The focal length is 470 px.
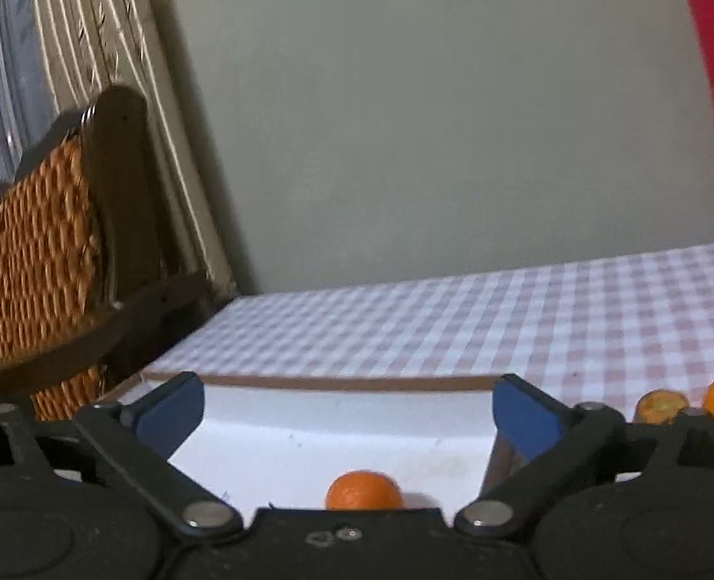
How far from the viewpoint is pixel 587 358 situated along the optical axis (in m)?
0.313

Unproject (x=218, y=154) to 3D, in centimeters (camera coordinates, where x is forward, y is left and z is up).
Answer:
(71.3, 22.0, 21.5)

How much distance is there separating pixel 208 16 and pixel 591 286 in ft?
2.142

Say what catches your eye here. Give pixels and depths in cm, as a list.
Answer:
- orange (364, 492): 21.0 cm
- white tray (297, 446): 31.4 cm

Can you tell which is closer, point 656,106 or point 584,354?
point 584,354

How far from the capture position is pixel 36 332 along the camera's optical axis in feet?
2.507

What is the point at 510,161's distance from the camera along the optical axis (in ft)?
1.683

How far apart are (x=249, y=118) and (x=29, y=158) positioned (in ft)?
1.854

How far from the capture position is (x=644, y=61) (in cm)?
39.5

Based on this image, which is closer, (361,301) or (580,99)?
(580,99)

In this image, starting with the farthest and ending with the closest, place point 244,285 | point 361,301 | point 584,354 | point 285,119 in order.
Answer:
1. point 244,285
2. point 285,119
3. point 361,301
4. point 584,354

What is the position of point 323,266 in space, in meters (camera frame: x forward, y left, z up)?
(0.694, 0.048, 0.034)

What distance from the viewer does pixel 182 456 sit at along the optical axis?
331mm

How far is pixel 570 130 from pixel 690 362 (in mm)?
305

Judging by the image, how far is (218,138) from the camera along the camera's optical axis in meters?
0.702

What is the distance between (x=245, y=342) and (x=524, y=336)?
12.55 inches

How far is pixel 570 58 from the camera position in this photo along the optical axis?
0.434 m

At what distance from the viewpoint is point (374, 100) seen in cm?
56.2
